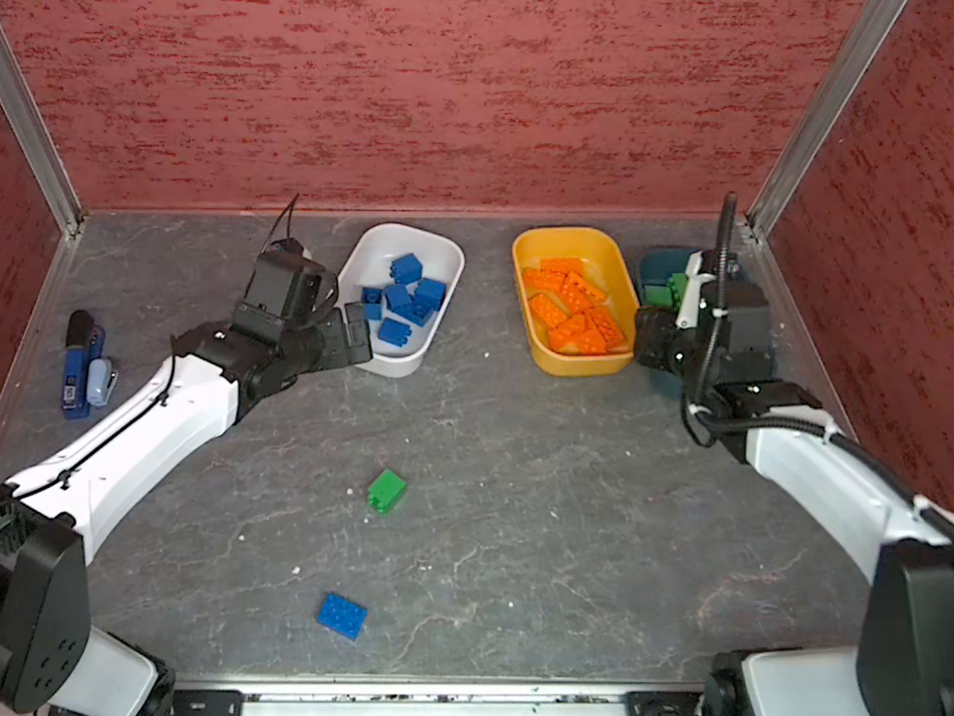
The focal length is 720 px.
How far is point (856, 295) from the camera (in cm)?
104.2
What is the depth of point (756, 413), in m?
0.62
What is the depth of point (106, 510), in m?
0.48
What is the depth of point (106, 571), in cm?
86.2
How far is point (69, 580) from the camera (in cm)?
43.9
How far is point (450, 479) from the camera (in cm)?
93.6
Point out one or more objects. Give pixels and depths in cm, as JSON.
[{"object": "blue lego", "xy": [428, 294], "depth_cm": 109.6}, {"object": "orange lego", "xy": [543, 303], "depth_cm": 109.9}, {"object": "blue lego", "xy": [340, 614], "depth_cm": 81.1}, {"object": "green lego large", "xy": [385, 488], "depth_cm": 89.8}, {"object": "large blue stapler", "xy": [86, 340], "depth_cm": 104.8}]
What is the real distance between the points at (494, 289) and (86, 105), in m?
0.69
